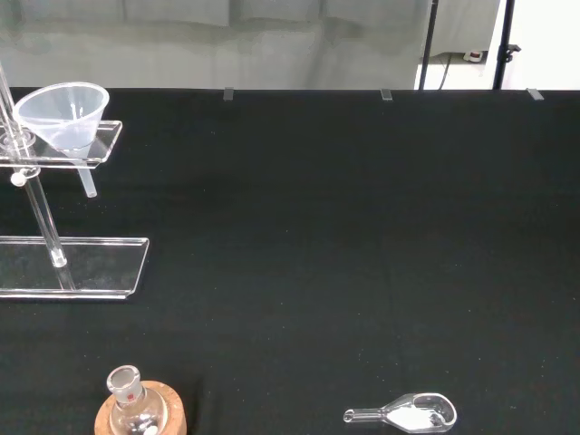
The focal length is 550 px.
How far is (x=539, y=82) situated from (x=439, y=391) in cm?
123.7

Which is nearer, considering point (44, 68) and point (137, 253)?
point (137, 253)

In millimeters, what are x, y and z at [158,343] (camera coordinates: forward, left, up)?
(606, 146, -136)

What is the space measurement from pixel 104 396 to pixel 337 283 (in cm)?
28.9

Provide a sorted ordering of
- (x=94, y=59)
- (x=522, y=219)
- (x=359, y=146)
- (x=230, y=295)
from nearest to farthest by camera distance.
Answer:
(x=230, y=295), (x=522, y=219), (x=359, y=146), (x=94, y=59)

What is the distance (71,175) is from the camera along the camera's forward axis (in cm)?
83.7

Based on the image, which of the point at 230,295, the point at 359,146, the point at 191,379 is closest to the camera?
the point at 191,379

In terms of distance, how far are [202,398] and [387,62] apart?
1.114m

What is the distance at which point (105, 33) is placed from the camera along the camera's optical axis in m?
1.345

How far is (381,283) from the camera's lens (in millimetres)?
683

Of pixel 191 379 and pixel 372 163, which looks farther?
pixel 372 163

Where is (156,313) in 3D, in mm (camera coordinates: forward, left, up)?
(638, 156, -109)

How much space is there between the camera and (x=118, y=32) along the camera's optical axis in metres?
1.344

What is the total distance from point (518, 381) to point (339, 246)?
0.873 feet

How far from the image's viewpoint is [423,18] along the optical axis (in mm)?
1369

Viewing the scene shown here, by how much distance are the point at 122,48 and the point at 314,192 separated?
81.2 cm

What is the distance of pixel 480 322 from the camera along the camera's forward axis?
640mm

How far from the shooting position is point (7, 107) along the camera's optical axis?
0.542 m

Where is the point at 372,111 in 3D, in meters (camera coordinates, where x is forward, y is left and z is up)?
(1.008, -0.145, 0.194)

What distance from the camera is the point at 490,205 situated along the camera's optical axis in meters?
0.806

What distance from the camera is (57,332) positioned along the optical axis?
614mm

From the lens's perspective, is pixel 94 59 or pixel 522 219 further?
pixel 94 59

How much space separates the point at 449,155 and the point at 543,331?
0.357m
